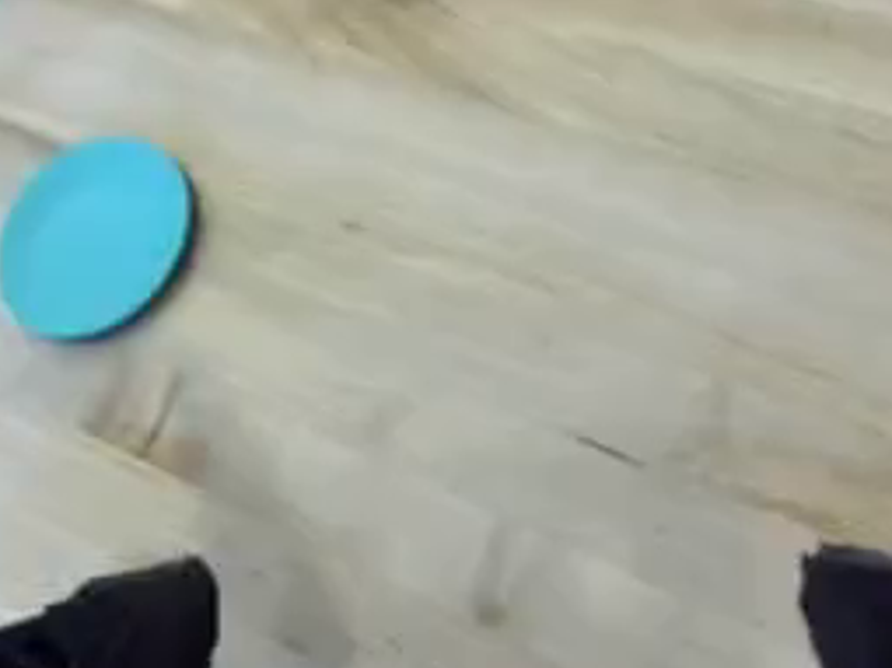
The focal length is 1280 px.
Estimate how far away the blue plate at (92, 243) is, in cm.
66.3
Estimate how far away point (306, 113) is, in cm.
65.0
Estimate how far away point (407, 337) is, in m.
0.591
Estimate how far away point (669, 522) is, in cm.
52.5
